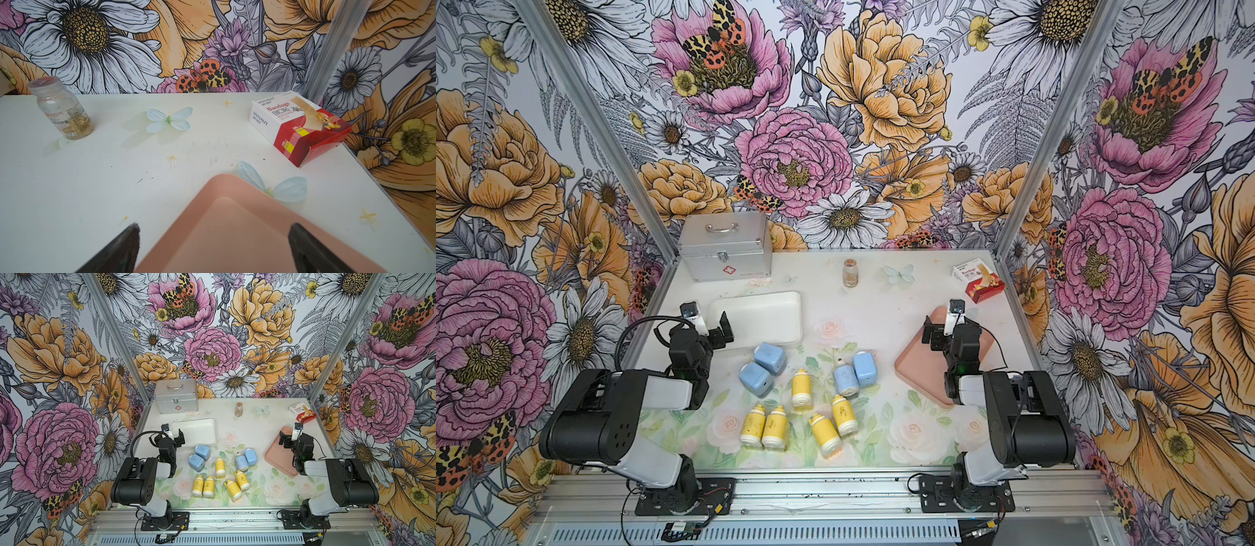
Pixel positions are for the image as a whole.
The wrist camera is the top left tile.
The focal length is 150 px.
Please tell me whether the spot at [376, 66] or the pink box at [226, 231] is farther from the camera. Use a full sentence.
Of the pair the spot at [376, 66] and the pink box at [226, 231], the one farther out is the spot at [376, 66].
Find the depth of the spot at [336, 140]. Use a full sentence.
The z-distance from the camera to the spot at [336, 140] is 25.5 centimetres.
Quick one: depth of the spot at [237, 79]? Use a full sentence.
From the viewpoint of this photo, the spot at [237, 79] is 42.8 centimetres away.
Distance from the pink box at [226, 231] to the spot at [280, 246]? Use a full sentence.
The estimated distance from the pink box at [226, 231] to the spot at [280, 246] is 5.9 centimetres.
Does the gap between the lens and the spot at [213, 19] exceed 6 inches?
Yes.
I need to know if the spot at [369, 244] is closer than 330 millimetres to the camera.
Yes.
